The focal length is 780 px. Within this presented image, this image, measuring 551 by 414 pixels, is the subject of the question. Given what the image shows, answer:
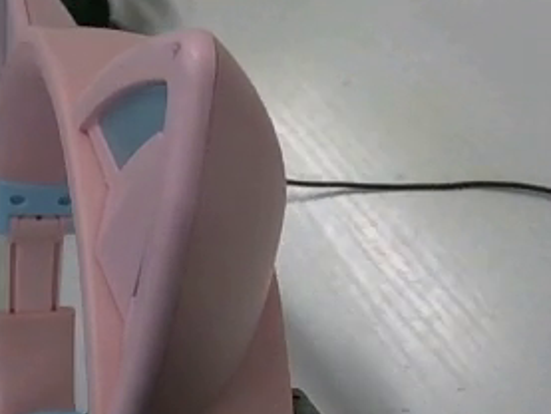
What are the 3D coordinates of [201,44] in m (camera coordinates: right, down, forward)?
(-0.008, -0.017, 0.083)

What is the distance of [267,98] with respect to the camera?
15.84 inches

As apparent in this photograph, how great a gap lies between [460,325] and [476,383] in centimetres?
2.6

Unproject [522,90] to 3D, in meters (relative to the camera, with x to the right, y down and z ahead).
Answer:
(0.112, -0.052, 0.370)

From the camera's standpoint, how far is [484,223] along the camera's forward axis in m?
0.357

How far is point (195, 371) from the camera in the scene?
0.097m

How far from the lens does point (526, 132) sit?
364 mm

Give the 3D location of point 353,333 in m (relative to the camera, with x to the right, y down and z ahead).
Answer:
(0.035, 0.058, 0.357)

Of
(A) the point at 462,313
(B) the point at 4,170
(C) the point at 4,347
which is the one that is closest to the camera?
(B) the point at 4,170

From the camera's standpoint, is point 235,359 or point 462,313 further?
point 462,313

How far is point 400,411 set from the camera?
0.341 meters

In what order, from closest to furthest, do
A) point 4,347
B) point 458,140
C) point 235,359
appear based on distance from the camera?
point 235,359 < point 4,347 < point 458,140

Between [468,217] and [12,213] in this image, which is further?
[468,217]

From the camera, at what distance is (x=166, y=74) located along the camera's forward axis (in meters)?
0.087

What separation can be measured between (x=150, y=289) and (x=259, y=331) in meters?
0.027

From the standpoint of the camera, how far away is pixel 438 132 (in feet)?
1.229

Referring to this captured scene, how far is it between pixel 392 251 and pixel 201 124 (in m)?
0.289

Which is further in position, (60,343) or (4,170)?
(60,343)

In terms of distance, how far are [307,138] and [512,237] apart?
108 millimetres

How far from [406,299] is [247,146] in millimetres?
277

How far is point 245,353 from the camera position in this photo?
0.106 meters

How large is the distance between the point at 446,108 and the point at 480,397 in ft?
0.441

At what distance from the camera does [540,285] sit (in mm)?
343
